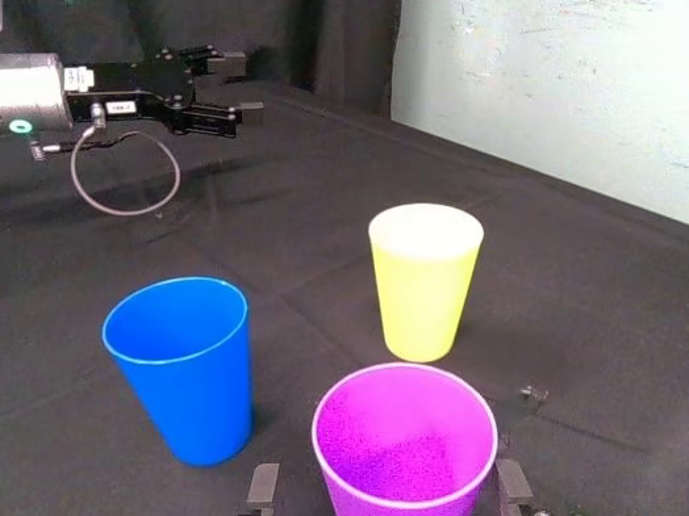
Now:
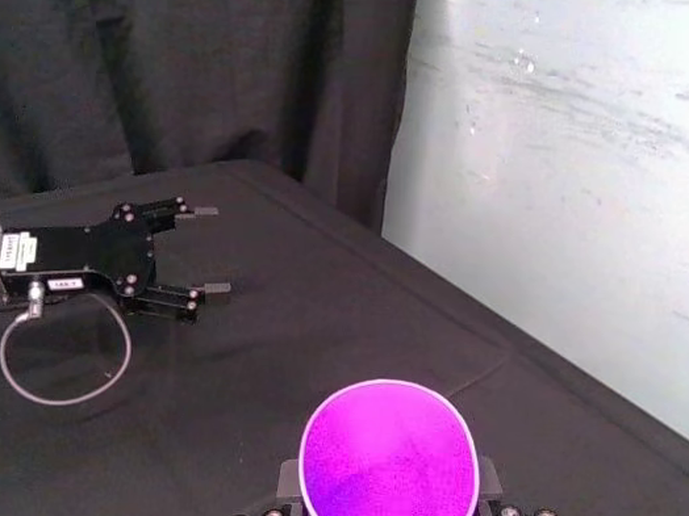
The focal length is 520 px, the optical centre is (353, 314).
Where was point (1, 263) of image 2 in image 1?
[67, 86]
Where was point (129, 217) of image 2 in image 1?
[168, 56]
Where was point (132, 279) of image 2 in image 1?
[178, 97]
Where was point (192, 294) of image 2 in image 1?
[231, 110]
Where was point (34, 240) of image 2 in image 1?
[91, 72]
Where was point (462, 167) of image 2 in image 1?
[461, 69]
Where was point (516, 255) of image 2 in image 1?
[519, 145]
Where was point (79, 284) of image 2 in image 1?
[133, 108]
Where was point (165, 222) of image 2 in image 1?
[199, 63]
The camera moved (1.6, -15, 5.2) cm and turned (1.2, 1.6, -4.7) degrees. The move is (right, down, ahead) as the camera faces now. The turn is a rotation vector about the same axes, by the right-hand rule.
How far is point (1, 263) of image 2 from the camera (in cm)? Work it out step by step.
Same point in image 1: (67, 86)
Lens distortion: small
Without the rotation = (67, 86) rotated by (-1.2, -1.6, 4.7) degrees = (70, 72)
Parallax in y = 72 − 263 = -191 px
Pixels from centre = 72 − 314 = -242 px
Depth = (focal length × move down − pixels from centre × move ahead) / parallax = (520 × (-15) − (-242) × 5.2) / (-191) = (-7800 − (-1258.4)) / (-191) = -6541.6 / (-191) = 34.2 cm
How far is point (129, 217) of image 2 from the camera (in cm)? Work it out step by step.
Same point in image 1: (168, 56)
Lens distortion: small
Without the rotation = (168, 56) rotated by (-1.2, -1.6, 4.7) degrees = (175, 52)
Parallax in y = 52 − 217 = -165 px
Pixels from centre = 52 − 314 = -262 px
Depth = (focal length × move down − pixels from centre × move ahead) / parallax = (520 × (-15) − (-262) × 5.2) / (-165) = (-7800 − (-1362.4)) / (-165) = -6437.6 / (-165) = 39.0 cm
